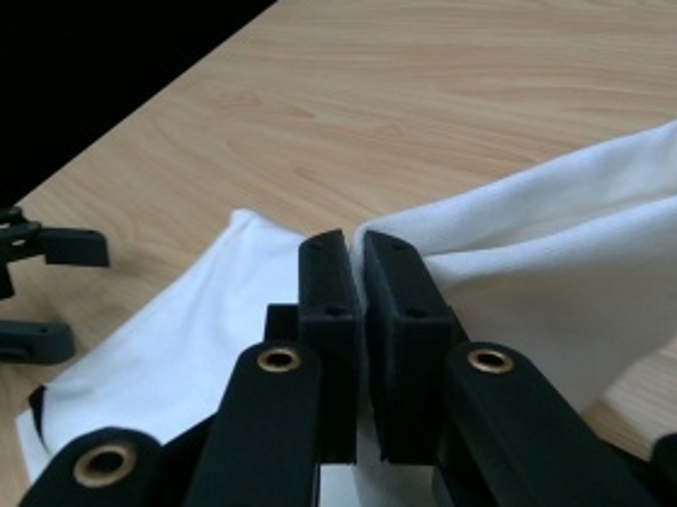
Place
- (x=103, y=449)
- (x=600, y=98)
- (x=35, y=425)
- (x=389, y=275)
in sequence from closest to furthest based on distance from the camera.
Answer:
(x=103, y=449)
(x=389, y=275)
(x=35, y=425)
(x=600, y=98)

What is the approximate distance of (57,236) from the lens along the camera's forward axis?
307 millimetres

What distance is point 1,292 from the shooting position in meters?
0.316

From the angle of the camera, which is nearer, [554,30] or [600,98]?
[600,98]

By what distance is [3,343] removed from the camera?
0.244 metres

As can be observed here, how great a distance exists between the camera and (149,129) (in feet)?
1.627

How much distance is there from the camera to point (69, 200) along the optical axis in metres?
0.453

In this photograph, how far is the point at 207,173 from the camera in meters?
0.404

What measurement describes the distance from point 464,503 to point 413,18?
0.468 metres

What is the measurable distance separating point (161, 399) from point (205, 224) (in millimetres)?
135

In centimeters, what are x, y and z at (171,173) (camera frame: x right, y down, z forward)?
(-13.8, -6.6, 42.3)

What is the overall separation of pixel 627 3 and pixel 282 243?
0.292m

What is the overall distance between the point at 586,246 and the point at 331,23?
49.0 centimetres

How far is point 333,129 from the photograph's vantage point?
1.267ft

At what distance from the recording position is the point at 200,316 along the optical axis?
0.937ft

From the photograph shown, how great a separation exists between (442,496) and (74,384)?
0.266m

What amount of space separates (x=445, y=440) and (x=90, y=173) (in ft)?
1.582

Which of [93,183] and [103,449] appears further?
[93,183]

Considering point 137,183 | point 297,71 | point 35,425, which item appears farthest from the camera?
point 297,71

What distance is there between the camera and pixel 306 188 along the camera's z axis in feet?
1.143

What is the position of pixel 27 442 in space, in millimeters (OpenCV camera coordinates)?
(-165, 101, 270)

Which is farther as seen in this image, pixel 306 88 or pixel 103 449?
pixel 306 88

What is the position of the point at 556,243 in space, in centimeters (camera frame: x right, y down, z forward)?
(3.5, -0.2, 8.8)
